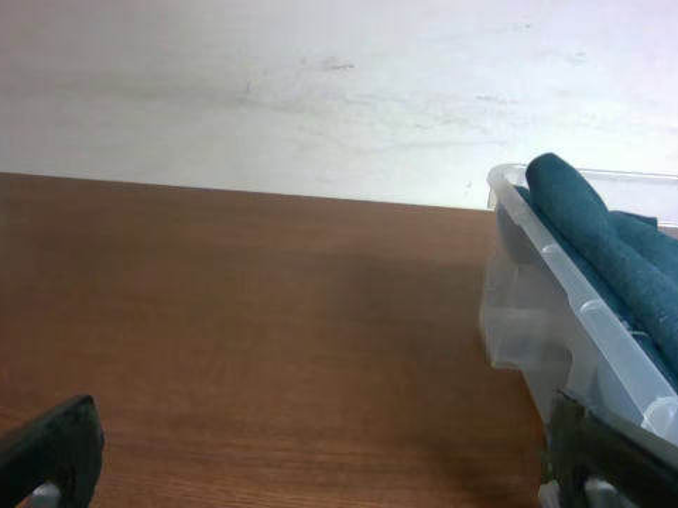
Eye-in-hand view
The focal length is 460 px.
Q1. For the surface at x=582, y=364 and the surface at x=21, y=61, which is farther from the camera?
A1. the surface at x=21, y=61

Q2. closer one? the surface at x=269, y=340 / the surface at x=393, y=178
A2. the surface at x=269, y=340

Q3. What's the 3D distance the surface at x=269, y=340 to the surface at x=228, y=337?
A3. 3.3 cm

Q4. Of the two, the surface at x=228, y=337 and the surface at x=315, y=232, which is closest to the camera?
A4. the surface at x=228, y=337

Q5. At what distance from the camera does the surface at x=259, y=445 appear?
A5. 28.6 cm

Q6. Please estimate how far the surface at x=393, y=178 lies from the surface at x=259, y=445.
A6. 41.6 cm

